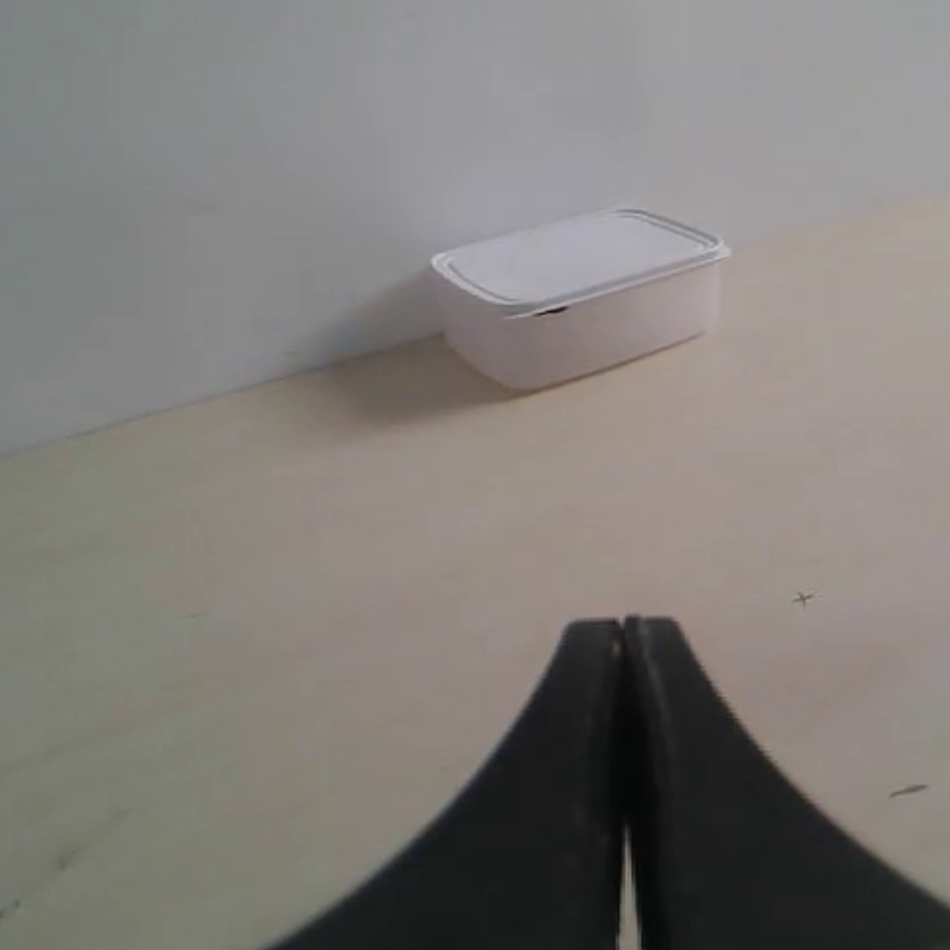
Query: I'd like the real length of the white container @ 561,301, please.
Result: about 19.6 cm
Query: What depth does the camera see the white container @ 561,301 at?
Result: about 60.0 cm
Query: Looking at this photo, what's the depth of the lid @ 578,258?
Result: about 65.3 cm
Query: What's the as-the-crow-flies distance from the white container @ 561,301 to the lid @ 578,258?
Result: about 6.5 cm
